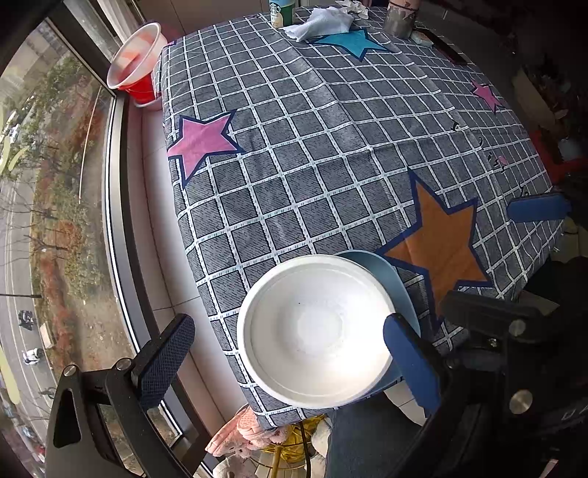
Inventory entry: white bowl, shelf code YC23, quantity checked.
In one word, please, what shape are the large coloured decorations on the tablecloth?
Stars
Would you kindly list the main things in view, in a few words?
Bowls, tablecloth, red container, white cloth, window, gripper
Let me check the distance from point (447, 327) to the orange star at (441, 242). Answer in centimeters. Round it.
Just about 10 cm.
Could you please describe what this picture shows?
A robot gripper or hand-held gripper is positioned around a white bowl resting on a blue one, on a table with a star-decorated checked cloth beside a window.
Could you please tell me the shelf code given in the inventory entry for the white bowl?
The shelf code for the white bowl is YC23.
